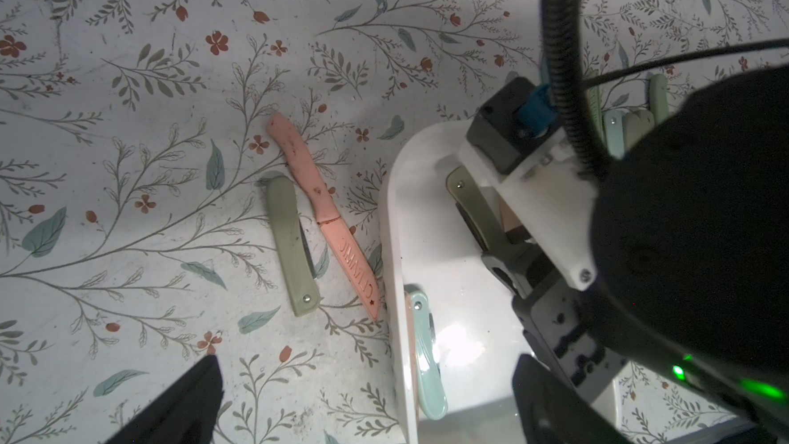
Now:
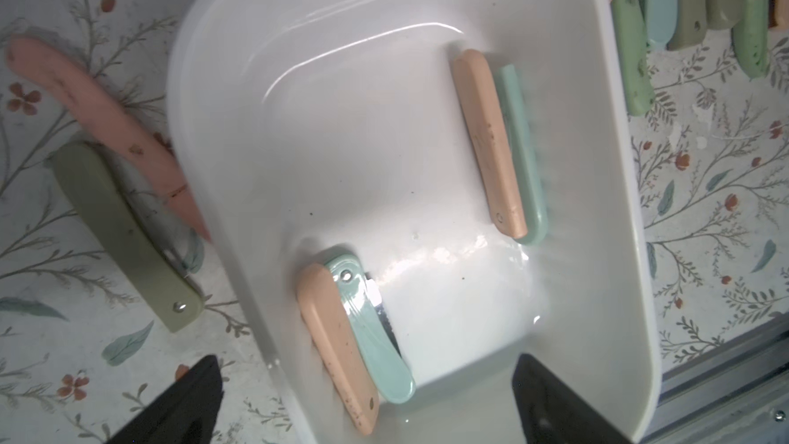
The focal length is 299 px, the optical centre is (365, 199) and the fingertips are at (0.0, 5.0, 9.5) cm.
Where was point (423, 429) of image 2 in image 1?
out of view
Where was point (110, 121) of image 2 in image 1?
[308, 170]
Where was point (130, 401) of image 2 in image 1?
[242, 366]
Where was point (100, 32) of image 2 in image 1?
[313, 121]
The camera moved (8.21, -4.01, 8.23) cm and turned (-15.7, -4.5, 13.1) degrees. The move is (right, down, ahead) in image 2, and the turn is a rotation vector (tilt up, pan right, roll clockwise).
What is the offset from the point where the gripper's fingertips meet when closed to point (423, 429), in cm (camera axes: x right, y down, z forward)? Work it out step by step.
In image 1: out of view, so can't triangulate
Depth ~ 18.6 cm
Right of the camera ~ 3.6 cm
Down from the camera ~ 13.4 cm
Offset = (right, down, depth) - fingertips = (3.6, 13.4, 18.6) - (0.0, 5.0, 9.5) = (3.6, 8.4, 9.1) cm
Between the fingers? no
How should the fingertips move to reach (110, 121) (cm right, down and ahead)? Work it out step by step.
In image 1: (308, 170)
Lens distortion: small
With the camera's turn undone = (308, 170) rotated by (15.7, 4.5, -13.1) degrees = (314, 97)
Shift in x = 314 - 110 = 204 px
Pixels from centre = 314 - 365 = -51 px
Depth = (focal length * move right - pixels from centre * move ahead) / shift = (299 * 8.21 - (-51) * 8.23) / 204 = (2454.79 - (-419.73)) / 204 = 2874.52 / 204 = 14.1 cm
Right of the camera ~ -12.1 cm
Down from the camera ~ -3.5 cm
Offset = (right, down, depth) - fingertips = (-12.1, -3.5, 14.1) - (0.0, 5.0, 9.5) = (-12.1, -8.5, 4.6) cm
Between the fingers? no
